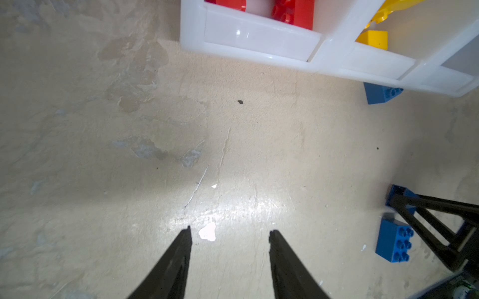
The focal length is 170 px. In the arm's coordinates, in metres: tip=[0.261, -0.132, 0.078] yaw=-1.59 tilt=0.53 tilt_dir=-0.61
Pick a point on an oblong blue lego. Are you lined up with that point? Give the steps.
Oblong blue lego: pixel (393, 243)
Where the gripper would land: (208, 201)
Offset right in the image ≈ 0.242 m
Offset up in the image ≈ -0.075 m
Image right, in the arm's axes = (cos(yaw), sin(yaw)) = (cos(-1.59), sin(-1.59)) = (-0.019, -1.000)
Image up, in the arm's axes = (-sin(yaw), cos(yaw)) = (1.000, -0.019)
Move = offset right · image right + offset up · image up = 0.242 · (-0.019, -1.000) + (-0.075) · (1.000, -0.019) = (-0.080, -0.241) m
New position = tip + move = (0.261, -0.132) + (-0.080, -0.241) = (0.181, -0.373) m
Length of the move = √((-0.080)² + (-0.241)²) = 0.254 m
Lined up (within 0.02 m)? 0.254 ≥ 0.02, so no
